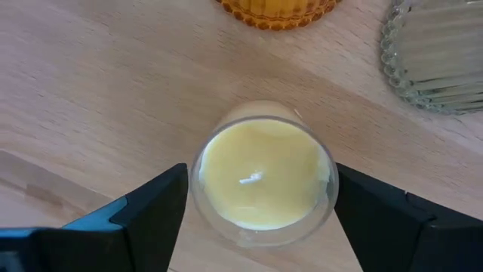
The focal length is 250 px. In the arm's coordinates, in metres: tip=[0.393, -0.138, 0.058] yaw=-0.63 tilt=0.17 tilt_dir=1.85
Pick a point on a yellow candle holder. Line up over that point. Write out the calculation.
Yellow candle holder: pixel (263, 171)
Spot straight below the gripper: (263, 177)
Gap right in the picture ≈ 0.000 m
Gap up in the picture ≈ 0.006 m
Picture right, in the arm's axes = (cos(yaw), sin(yaw)) = (cos(-0.63), sin(-0.63)) = (0.808, -0.589)
Picture up, in the arm's axes = (-sin(yaw), cos(yaw)) = (0.589, 0.808)
Move = gap right × picture right + gap up × picture up = 0.000 × (0.808, -0.589) + 0.006 × (0.589, 0.808) = (0.004, 0.005) m
Goal = tip + move = (0.393, -0.138) + (0.004, 0.005) = (0.397, -0.133) m
Length of the move = √(0.004² + 0.005²) = 0.006 m
Lined up to begin with (within 0.02 m)? 0.006 < 0.02, so yes
